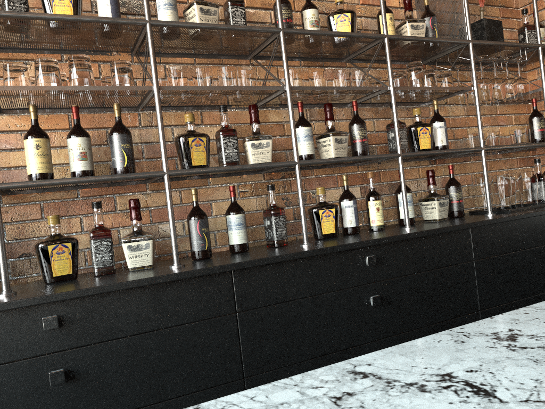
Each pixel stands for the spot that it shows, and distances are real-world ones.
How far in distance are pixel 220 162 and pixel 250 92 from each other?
0.33m

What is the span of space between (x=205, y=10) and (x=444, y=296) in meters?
1.64

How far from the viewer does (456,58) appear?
282 centimetres

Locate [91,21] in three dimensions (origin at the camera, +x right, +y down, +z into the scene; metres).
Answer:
(-0.64, -0.65, 1.68)

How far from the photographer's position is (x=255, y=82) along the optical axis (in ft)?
6.71

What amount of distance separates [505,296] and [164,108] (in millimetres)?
1884

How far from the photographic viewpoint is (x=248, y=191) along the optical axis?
90.6 inches

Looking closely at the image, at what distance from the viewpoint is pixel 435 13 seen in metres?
2.68

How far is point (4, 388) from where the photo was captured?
1413 millimetres

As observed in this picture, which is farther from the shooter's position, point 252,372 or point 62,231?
point 62,231

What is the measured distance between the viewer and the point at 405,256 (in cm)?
209

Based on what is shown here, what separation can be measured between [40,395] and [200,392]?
0.51 metres

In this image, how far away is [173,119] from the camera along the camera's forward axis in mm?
2157

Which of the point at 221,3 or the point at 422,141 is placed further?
the point at 422,141

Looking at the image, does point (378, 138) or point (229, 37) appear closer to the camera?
point (229, 37)

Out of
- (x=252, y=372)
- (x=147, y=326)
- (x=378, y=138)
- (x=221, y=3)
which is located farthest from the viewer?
(x=378, y=138)

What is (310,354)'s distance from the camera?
1.86 meters

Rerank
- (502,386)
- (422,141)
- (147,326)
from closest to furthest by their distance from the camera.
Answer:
1. (502,386)
2. (147,326)
3. (422,141)

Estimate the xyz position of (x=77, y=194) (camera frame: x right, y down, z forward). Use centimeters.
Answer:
(-82, -4, 199)

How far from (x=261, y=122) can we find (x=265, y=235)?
0.59 metres

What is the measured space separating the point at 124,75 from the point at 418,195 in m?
1.77

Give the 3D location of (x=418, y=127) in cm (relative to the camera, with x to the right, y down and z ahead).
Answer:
(76, -40, 247)

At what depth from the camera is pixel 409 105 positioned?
2.76m
